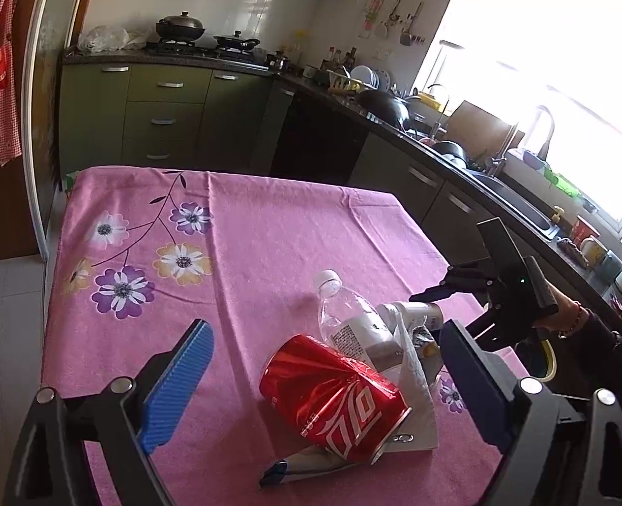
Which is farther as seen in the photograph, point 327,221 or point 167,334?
point 327,221

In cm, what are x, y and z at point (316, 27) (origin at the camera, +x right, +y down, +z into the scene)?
(2.0, -176.7, 189.8)

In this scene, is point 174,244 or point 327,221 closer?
point 174,244

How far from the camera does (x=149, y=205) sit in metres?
0.38

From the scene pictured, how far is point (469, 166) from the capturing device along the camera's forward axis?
3.924ft

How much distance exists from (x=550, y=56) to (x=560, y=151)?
530mm

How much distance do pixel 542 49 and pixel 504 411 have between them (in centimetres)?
180.3

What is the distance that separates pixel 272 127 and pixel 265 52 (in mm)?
626

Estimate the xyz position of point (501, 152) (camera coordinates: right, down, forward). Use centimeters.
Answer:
(85.9, -44.8, 111.5)

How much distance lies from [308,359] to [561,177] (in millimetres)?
1482

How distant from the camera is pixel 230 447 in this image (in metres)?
0.20

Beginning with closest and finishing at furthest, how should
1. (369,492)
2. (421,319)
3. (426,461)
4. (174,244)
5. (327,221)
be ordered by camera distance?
(369,492) < (426,461) < (421,319) < (174,244) < (327,221)

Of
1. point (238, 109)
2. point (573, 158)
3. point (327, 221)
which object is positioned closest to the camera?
point (327, 221)

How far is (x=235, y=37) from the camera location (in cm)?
157.2

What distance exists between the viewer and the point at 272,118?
5.553 ft

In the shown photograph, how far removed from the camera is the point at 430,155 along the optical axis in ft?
3.22

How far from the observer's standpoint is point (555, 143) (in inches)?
41.01

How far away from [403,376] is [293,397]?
9.5 cm

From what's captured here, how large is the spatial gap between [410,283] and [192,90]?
1594mm

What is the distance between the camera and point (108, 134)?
1293 mm

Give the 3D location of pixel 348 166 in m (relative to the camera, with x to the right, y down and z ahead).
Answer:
(0.166, -0.384, 1.294)

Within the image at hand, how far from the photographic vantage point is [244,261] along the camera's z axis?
376 mm

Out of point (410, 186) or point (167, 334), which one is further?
point (410, 186)
